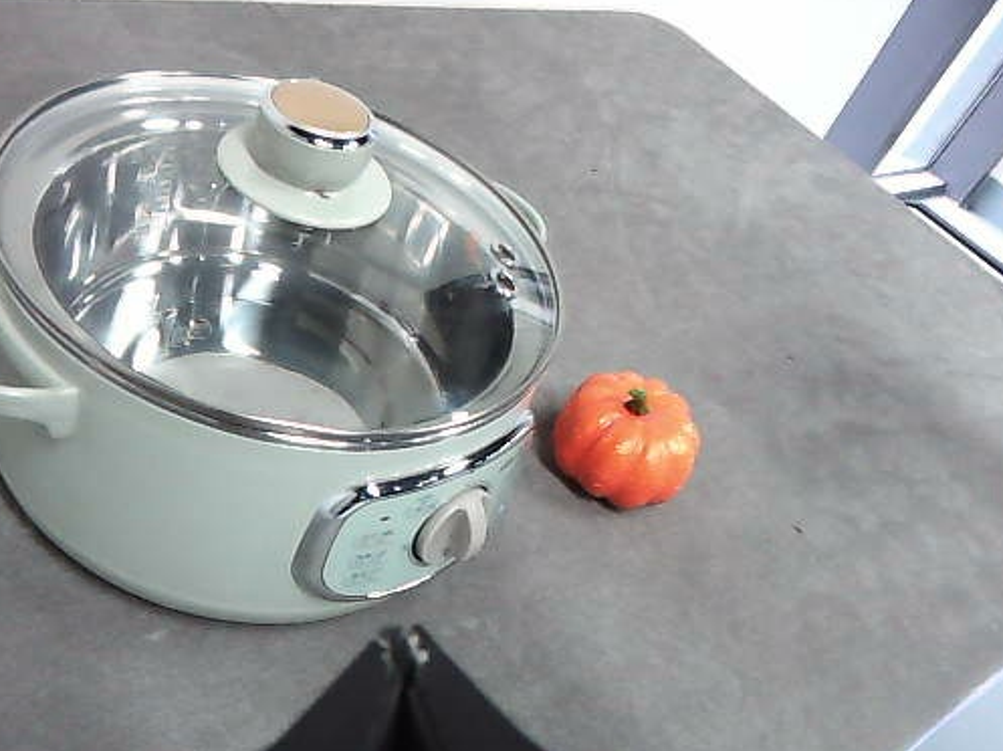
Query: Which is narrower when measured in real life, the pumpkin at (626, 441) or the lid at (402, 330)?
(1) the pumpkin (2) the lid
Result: (1)
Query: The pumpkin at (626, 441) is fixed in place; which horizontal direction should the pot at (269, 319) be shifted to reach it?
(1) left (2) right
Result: (2)
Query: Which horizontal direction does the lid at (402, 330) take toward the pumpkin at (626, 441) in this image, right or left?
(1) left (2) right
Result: (2)
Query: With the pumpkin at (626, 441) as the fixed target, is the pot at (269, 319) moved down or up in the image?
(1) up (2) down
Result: (2)
